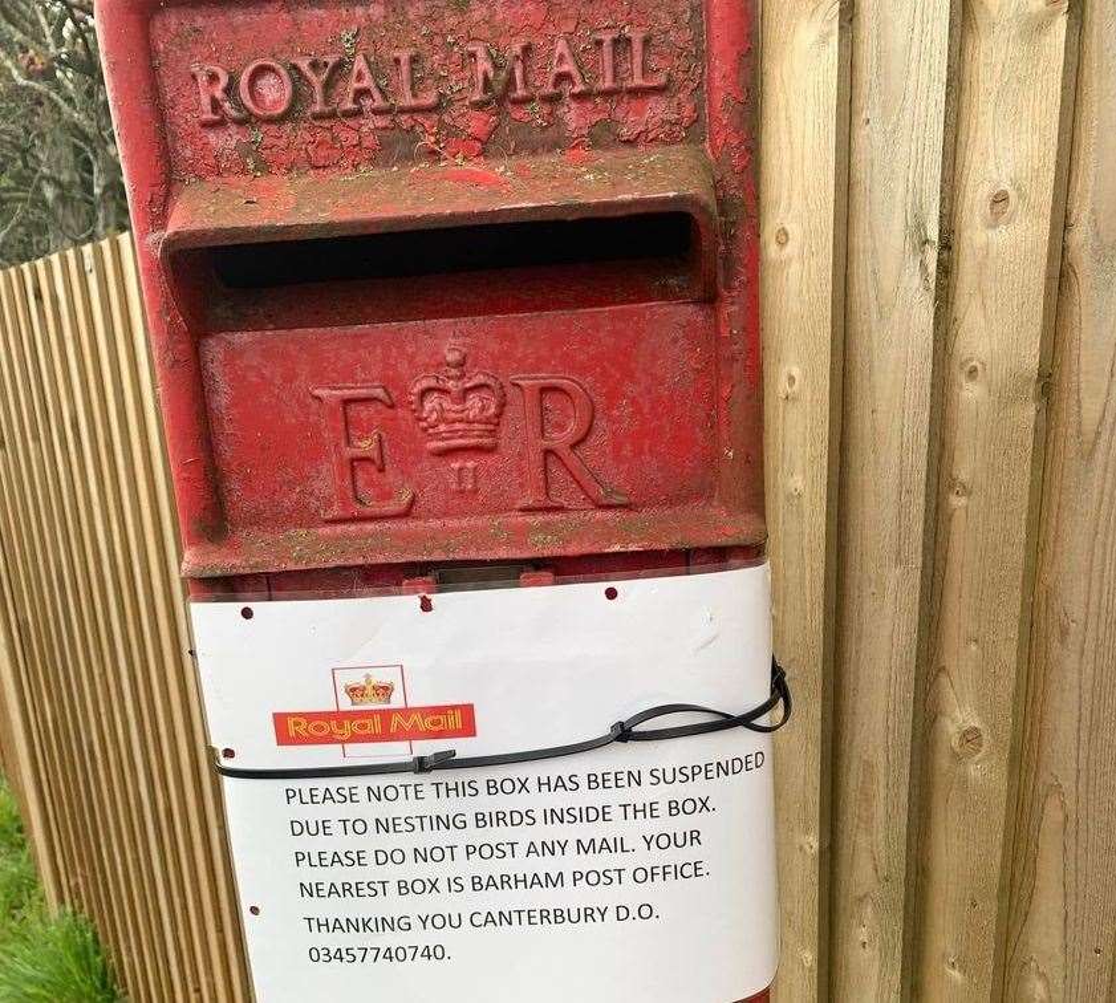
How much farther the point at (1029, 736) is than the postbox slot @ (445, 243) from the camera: 13.8cm.
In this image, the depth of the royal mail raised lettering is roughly 42.3cm.
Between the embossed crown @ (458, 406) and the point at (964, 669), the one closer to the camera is the embossed crown @ (458, 406).
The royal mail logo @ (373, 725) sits 46.9cm from the camera.
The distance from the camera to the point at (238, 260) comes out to 46.1cm.
